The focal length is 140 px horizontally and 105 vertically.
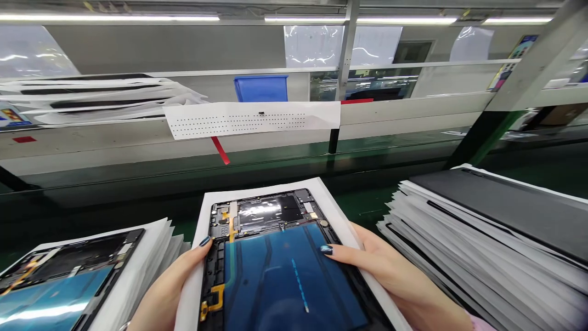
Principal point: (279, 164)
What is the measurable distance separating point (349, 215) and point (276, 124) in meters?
0.500

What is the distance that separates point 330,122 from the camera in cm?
27.4

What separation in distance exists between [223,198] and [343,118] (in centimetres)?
29.1

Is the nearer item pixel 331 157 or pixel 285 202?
pixel 285 202

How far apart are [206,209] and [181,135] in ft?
0.520

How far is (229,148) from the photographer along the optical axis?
54.56 inches

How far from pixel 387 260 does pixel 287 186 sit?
0.161 meters

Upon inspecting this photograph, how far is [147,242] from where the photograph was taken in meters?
0.248

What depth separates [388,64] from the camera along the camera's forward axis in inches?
32.68

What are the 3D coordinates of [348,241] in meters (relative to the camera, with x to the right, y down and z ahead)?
(0.084, 0.125, 0.175)

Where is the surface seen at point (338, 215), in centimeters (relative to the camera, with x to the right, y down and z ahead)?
(8.3, 9.5, 20.1)

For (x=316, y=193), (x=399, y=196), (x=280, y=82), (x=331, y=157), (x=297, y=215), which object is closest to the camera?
(x=297, y=215)

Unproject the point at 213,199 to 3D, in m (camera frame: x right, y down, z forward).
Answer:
(-0.103, 0.073, 0.223)

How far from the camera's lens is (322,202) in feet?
0.720

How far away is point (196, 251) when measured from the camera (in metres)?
0.154

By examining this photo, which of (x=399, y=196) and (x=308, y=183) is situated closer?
(x=308, y=183)

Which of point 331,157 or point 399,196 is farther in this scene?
point 331,157

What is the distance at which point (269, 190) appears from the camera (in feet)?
0.786

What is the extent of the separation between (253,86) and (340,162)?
0.907 metres

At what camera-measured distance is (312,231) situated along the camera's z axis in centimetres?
18.7

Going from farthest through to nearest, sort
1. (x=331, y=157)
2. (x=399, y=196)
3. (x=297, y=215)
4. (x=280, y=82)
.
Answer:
(x=331, y=157) > (x=280, y=82) > (x=399, y=196) > (x=297, y=215)

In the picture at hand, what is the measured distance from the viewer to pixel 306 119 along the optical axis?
10.43 inches

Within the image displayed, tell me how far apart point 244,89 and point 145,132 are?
411 mm
